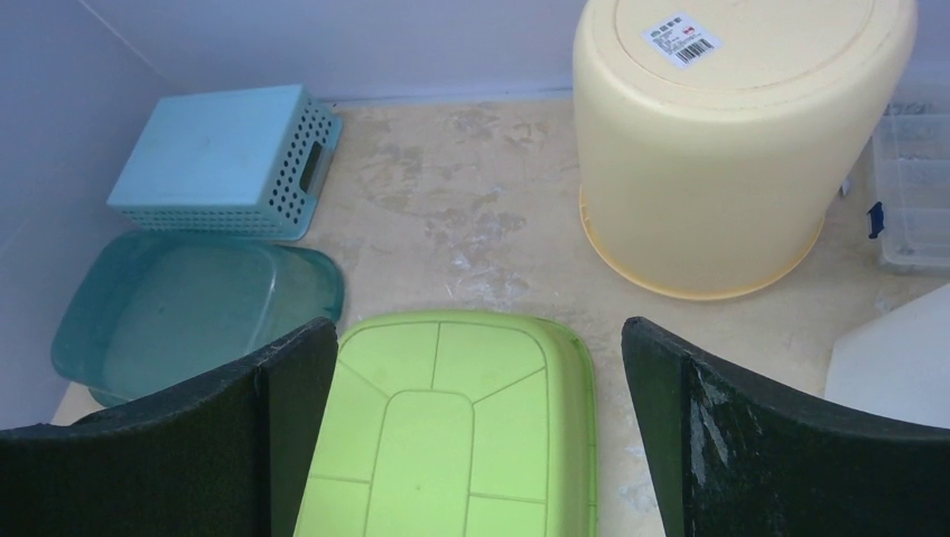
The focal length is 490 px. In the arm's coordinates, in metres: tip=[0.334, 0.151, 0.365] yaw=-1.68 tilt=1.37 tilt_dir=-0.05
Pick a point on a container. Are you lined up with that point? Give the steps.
Container: at (734, 92)
Where the gripper would land, going straight down: (593, 453)
Error right in the image ≈ 0.123 m
Error up in the image ≈ 0.170 m
Image right, in the arm's axes = (cos(yaw), sin(yaw)) = (cos(-1.68), sin(-1.68)) = (-0.109, -0.994)
Image up, in the arm's axes = (-sin(yaw), cos(yaw)) = (0.994, -0.109)
Move = error right * image right + error up * image up = 0.123 * (-0.109, -0.994) + 0.170 * (0.994, -0.109) = (0.156, -0.141) m
Goal = tip + move = (0.334, 0.151) + (0.156, -0.141) = (0.490, 0.010) m
Distance to move = sqrt(0.156^2 + (-0.141)^2) = 0.210 m
Lined up (within 0.02 m)? 0.210 >= 0.02, so no
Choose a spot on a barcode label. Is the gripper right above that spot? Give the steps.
Barcode label: at (683, 41)
Where the gripper would land, going straight down: (593, 453)
Error right in the image ≈ 0.103 m
Error up in the image ≈ 0.217 m
Image right, in the arm's axes = (cos(yaw), sin(yaw)) = (cos(-1.68), sin(-1.68)) = (-0.109, -0.994)
Image up, in the arm's axes = (-sin(yaw), cos(yaw)) = (0.994, -0.109)
Move = error right * image right + error up * image up = 0.103 * (-0.109, -0.994) + 0.217 * (0.994, -0.109) = (0.204, -0.126) m
Goal = tip + move = (0.334, 0.151) + (0.204, -0.126) = (0.538, 0.025) m
Distance to move = sqrt(0.204^2 + (-0.126)^2) = 0.240 m
Lined up (within 0.02 m)? 0.240 >= 0.02, so no
